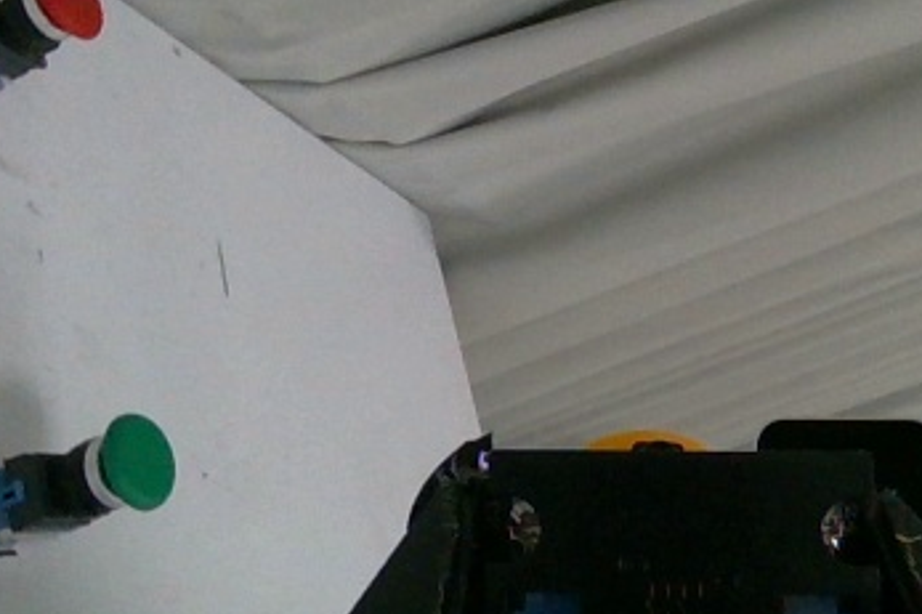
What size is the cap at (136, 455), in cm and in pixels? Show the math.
Real span ≈ 3.5 cm
Endpoints: (136, 415), (136, 509)
Apparent span = 509 - 415 = 94 px
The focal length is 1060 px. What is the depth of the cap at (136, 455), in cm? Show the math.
Depth = focal length × real span / apparent span = 1060 × 3.5 / 94 = 39.5 cm
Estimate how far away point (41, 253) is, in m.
0.50
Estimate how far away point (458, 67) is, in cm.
77.8
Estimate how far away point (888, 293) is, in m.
1.40
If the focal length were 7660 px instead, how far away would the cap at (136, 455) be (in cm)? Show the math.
Depth = focal length × real span / apparent span = 7660 × 3.5 / 94 = 285.2 cm
